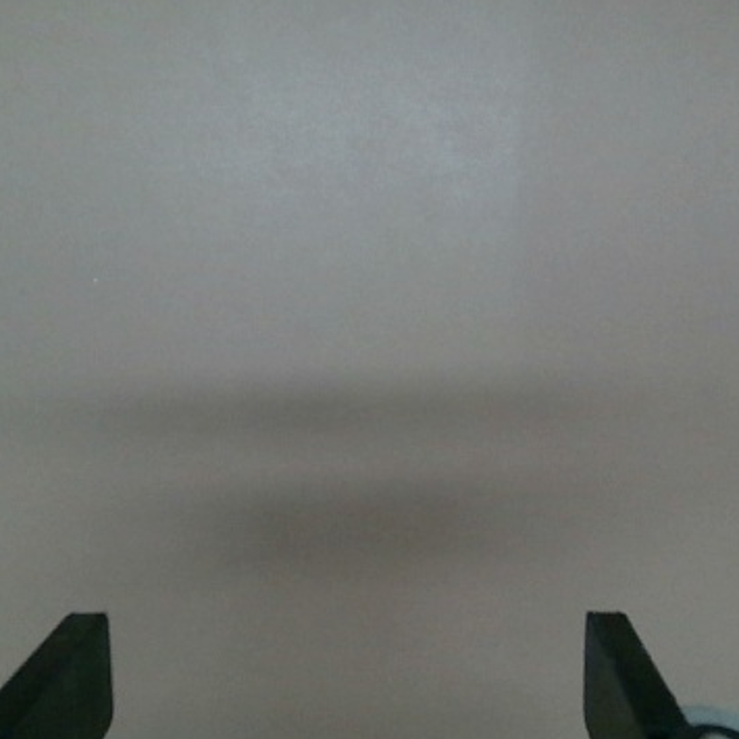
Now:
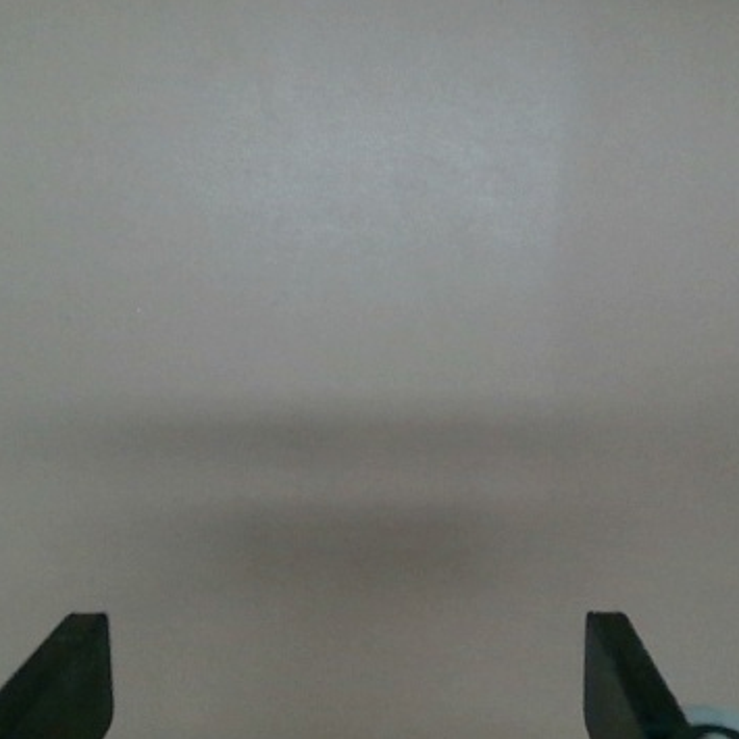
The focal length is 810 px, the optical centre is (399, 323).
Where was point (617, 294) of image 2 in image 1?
[580, 255]
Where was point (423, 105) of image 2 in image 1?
[378, 66]
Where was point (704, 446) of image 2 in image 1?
[671, 406]
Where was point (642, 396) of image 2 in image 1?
[607, 357]
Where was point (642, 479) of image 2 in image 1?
[609, 441]
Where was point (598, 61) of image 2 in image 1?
[555, 17]
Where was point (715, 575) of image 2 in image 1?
[683, 534]
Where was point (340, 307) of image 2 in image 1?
[299, 275]
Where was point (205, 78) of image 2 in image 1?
[152, 44]
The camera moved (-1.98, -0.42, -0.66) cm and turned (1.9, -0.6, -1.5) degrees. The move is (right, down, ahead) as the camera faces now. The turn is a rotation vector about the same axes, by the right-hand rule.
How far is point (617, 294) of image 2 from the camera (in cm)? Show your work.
Same point in image 1: (580, 255)
Lens distortion: small
With the camera's turn undone = (580, 255) rotated by (-1.9, 0.6, 1.5) degrees = (590, 287)
Disparity in x = 590 - 617 = -27 px
Pixels from centre = 590 - 399 = 191 px
Depth = (focal length × move right - pixels from centre × move ahead) / disparity = (810 × (-1.98) - 191 × (-0.66)) / (-27) = (-1603.8 - (-126.06)) / (-27) = -1477.74 / (-27) = 54.7 cm
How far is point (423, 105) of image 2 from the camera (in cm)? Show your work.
Same point in image 1: (378, 66)
Lens distortion: small
With the camera's turn undone = (378, 66) rotated by (-1.9, 0.6, 1.5) degrees = (393, 95)
Disparity in x = 393 - 423 = -30 px
Pixels from centre = 393 - 399 = -6 px
Depth = (focal length × move right - pixels from centre × move ahead) / disparity = (810 × (-1.98) - (-6) × (-0.66)) / (-30) = (-1603.8 - 3.96) / (-30) = -1607.76 / (-30) = 53.6 cm
